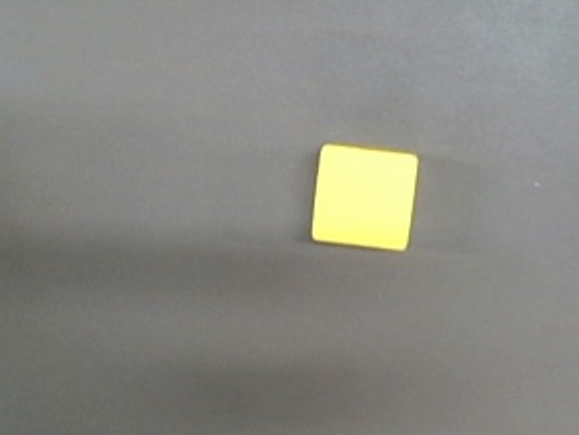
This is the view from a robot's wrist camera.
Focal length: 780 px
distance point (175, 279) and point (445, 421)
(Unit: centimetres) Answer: 17.8 cm
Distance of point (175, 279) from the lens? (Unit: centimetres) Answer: 46.2 cm
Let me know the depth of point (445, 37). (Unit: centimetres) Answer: 41.8 cm
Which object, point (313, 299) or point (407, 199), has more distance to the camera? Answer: Point (313, 299)
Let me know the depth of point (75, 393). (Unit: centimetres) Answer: 48.1 cm
